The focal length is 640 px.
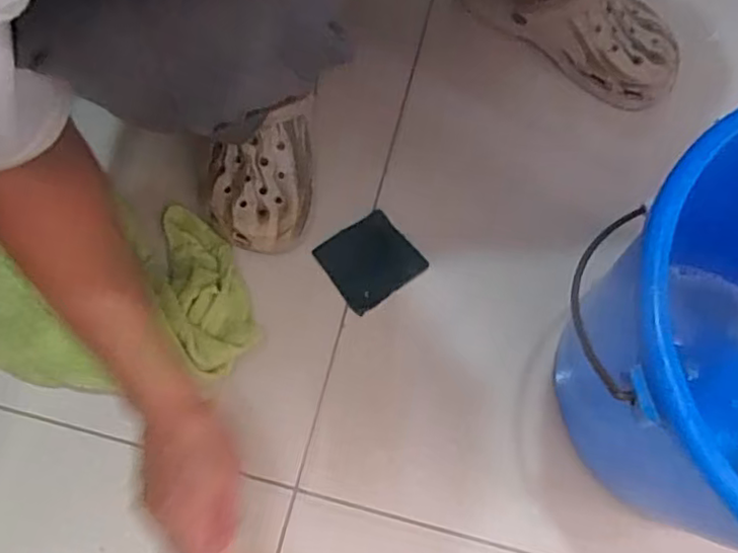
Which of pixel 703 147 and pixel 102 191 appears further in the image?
pixel 102 191

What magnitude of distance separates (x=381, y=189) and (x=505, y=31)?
198 mm

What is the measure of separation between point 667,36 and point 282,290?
0.430m

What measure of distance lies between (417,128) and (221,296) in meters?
0.244

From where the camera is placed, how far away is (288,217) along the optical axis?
1.757 ft

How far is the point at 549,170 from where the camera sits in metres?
0.586

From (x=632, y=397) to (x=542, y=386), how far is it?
24.3 cm

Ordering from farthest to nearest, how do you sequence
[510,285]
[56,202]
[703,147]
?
[510,285] > [56,202] > [703,147]

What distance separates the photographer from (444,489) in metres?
0.514

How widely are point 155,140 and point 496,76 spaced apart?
32.9 cm

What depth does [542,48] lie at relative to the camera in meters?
0.604

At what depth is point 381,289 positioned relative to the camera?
0.550 metres

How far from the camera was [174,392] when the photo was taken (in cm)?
40.2

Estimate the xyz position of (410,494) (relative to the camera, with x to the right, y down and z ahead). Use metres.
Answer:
(0.033, 0.175, 0.516)

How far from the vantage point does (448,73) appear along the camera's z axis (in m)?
0.616

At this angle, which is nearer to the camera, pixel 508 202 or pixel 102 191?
pixel 102 191

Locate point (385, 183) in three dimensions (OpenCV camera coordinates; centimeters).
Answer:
(1.6, -8.6, 59.0)

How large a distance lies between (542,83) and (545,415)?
0.306 meters

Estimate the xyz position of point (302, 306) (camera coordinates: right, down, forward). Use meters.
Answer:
(-0.061, 0.027, 0.589)

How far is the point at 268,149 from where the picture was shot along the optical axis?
0.540m

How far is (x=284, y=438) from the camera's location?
0.547 meters

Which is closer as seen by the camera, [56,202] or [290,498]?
[56,202]

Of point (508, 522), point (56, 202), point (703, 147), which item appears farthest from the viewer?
point (508, 522)
